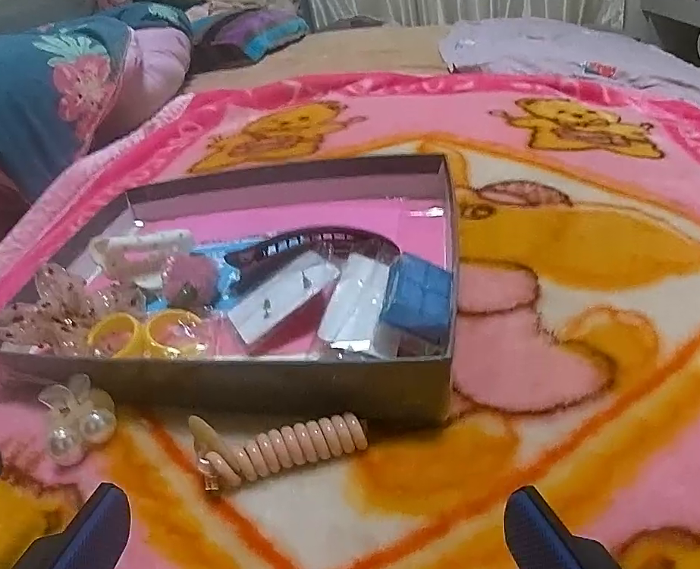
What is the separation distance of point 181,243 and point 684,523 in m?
0.34

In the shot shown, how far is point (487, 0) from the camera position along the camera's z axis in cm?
221.0

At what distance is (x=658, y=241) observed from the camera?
292 millimetres

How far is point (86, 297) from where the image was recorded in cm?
28.1

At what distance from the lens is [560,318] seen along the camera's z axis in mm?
243

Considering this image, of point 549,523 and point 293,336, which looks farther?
point 293,336

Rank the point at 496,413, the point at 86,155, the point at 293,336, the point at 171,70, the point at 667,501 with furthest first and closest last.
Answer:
1. the point at 171,70
2. the point at 86,155
3. the point at 293,336
4. the point at 496,413
5. the point at 667,501

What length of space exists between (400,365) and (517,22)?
5.392ft

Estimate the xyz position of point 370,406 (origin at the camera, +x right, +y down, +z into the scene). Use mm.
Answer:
(9, 52, 196)

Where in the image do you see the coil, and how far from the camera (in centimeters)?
[298,452], 18.2 centimeters

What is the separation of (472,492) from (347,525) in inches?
2.03

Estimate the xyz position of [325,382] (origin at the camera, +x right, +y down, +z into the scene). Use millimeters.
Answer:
(-10, 40, 190)

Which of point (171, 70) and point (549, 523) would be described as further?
point (171, 70)

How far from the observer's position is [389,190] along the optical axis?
0.37 m

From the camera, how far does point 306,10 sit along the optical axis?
2.33 metres

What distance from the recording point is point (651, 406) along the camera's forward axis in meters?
0.18

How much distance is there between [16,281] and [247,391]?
14.36 inches

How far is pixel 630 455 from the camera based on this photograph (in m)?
0.17
